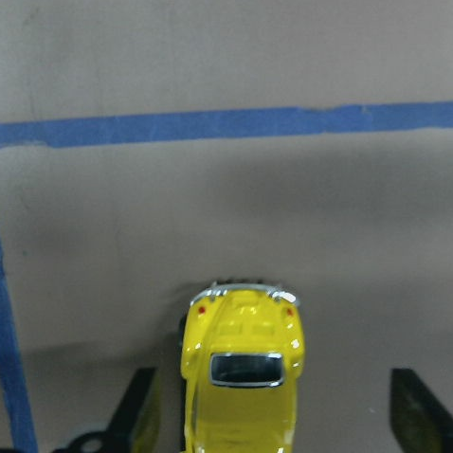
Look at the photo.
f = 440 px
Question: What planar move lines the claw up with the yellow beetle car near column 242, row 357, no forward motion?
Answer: left: 1.1 cm, up: 1.0 cm

